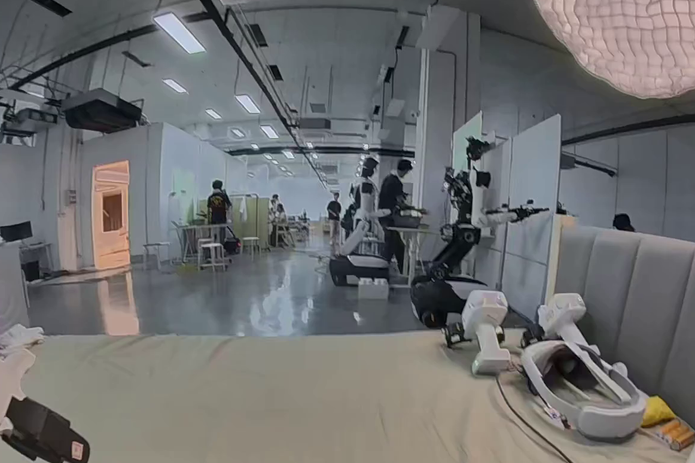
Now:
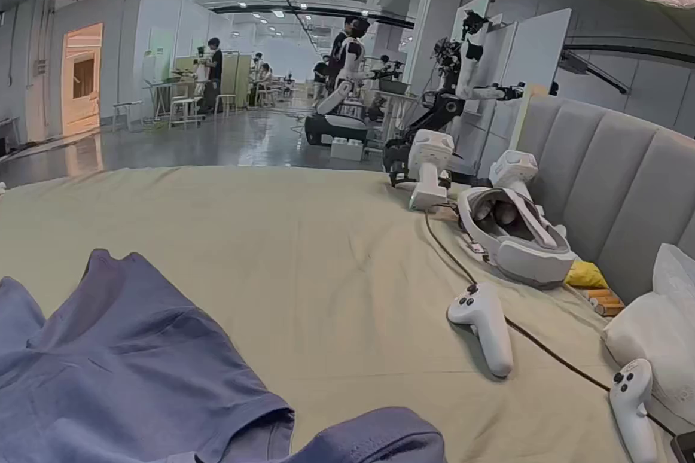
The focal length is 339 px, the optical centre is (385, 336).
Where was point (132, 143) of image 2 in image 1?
[163, 284]
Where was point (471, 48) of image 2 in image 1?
[479, 175]
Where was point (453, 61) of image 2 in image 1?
[464, 191]
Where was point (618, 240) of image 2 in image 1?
[677, 367]
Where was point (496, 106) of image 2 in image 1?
[508, 227]
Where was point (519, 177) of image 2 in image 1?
[570, 320]
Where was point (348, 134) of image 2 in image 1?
[373, 273]
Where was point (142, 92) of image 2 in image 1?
[170, 233]
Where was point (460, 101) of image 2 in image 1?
[477, 230]
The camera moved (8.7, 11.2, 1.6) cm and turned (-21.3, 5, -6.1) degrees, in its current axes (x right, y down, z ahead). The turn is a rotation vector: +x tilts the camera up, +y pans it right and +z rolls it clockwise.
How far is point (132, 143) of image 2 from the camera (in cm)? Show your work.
Match in image 1: (163, 284)
Lens distortion: too large to triangulate
Depth by eye: about 318.3 cm
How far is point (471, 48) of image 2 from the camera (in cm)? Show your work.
Match in image 1: (479, 175)
Lens distortion: too large to triangulate
Depth by eye: about 169.5 cm
